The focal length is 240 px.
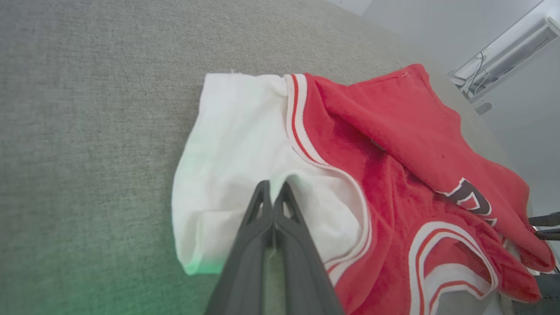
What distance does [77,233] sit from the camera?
86mm

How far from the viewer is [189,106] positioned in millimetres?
128

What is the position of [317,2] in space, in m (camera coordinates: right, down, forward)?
(0.046, -0.192, 0.285)

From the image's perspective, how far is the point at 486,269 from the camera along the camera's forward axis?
0.202 meters

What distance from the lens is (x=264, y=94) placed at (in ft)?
0.446

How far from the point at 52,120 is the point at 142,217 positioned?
57 millimetres

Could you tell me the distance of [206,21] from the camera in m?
0.169

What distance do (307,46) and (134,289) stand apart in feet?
0.710

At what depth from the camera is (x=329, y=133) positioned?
162 millimetres

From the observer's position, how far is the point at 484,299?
0.640 ft

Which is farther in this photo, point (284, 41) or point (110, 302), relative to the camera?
point (284, 41)

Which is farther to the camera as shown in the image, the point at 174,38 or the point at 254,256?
the point at 174,38

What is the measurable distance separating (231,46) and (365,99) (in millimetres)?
122

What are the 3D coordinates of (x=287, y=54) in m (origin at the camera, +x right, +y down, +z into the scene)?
(0.006, -0.086, 0.196)

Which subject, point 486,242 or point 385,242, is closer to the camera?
point 385,242

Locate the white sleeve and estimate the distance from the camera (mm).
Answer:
(238, 140), 121 mm

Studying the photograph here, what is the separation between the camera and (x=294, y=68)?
0.626 ft
